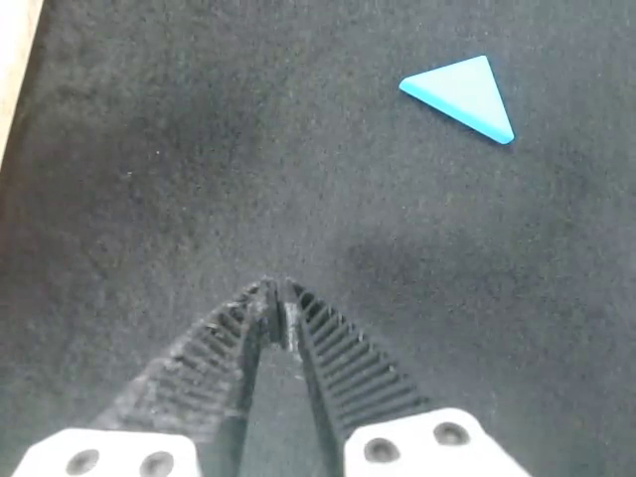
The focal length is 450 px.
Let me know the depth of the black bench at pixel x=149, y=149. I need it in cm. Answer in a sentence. From where the picture was taken, the black bench at pixel x=149, y=149 is about 17.1 cm away.
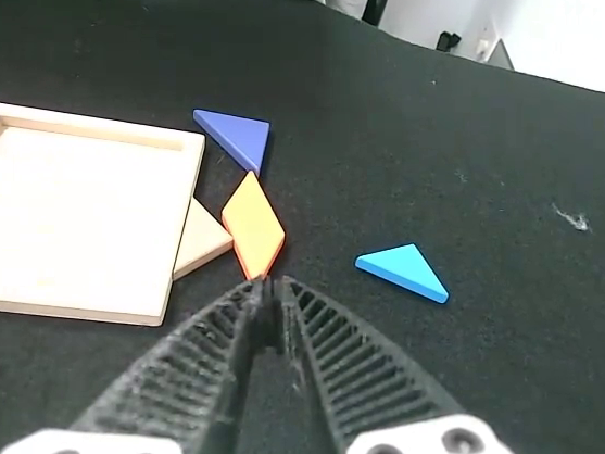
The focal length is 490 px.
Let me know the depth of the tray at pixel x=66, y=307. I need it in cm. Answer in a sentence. From where the picture was taken, the tray at pixel x=66, y=307 is about 21.1 cm away.
